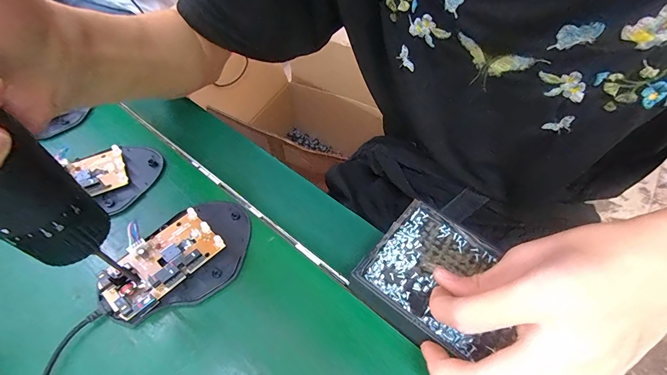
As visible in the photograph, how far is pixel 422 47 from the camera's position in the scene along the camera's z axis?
27.8 centimetres

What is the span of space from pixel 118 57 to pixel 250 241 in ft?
0.492

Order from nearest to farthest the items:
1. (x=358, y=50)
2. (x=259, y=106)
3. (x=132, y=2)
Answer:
(x=358, y=50)
(x=132, y=2)
(x=259, y=106)

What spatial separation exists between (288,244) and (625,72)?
0.834 feet

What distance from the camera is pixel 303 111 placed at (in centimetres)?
122.3

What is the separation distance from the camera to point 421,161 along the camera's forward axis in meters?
0.396

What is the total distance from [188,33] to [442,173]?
0.298m

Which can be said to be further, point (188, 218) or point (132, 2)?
point (132, 2)

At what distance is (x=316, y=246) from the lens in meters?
0.267

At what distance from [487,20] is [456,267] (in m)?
0.174

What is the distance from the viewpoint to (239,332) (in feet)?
0.738

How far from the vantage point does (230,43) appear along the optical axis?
34.0 cm

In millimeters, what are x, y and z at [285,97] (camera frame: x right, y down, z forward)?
(-158, -298, 1102)

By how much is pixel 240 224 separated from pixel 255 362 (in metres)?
0.102

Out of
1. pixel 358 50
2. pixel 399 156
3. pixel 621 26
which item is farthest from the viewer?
pixel 399 156

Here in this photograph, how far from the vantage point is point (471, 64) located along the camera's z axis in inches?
10.40

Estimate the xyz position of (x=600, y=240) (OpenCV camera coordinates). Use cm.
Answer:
(14.7, 2.9, 18.3)

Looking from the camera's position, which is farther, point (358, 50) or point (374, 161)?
point (374, 161)

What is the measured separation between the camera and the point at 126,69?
0.688 feet

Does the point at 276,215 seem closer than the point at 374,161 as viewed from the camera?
Yes

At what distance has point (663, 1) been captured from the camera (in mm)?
171

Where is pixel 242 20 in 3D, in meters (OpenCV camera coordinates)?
(-0.088, -0.163, 0.325)

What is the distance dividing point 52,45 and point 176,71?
0.151 meters
